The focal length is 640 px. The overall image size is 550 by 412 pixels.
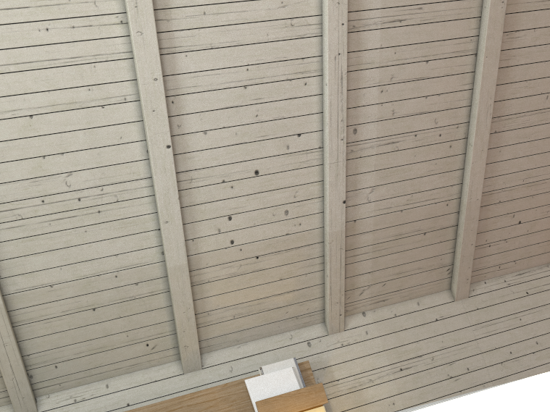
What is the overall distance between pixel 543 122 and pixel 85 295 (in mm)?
1866

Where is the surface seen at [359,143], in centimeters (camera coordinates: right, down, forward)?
(30, -22, 230)

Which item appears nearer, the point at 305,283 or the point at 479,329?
the point at 305,283

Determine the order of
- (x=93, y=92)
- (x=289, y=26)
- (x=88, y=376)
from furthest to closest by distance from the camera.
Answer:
(x=88, y=376) > (x=289, y=26) > (x=93, y=92)

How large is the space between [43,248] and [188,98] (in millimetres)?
658

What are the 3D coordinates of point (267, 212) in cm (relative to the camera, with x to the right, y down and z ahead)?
(-3, 2, 227)

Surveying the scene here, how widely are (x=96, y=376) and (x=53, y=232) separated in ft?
1.94

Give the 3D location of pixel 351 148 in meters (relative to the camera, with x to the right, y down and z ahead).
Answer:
(0.27, -0.20, 2.30)

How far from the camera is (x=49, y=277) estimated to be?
2.07 meters

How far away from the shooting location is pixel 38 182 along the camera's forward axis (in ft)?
6.39

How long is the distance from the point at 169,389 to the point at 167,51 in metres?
1.20

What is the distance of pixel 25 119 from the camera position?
73.8 inches

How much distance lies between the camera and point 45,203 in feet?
6.50

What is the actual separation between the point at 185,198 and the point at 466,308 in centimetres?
135

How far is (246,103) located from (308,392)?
1027 mm

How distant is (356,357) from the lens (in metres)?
2.53

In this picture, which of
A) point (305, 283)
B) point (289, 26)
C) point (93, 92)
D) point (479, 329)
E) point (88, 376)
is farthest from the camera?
point (479, 329)

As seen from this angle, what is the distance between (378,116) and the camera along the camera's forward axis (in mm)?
2291

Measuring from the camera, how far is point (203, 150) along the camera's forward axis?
6.91ft

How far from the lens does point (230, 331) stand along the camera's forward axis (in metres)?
2.41

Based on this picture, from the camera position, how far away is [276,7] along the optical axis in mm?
2019

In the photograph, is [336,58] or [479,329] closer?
[336,58]

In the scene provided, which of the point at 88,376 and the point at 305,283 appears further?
the point at 305,283
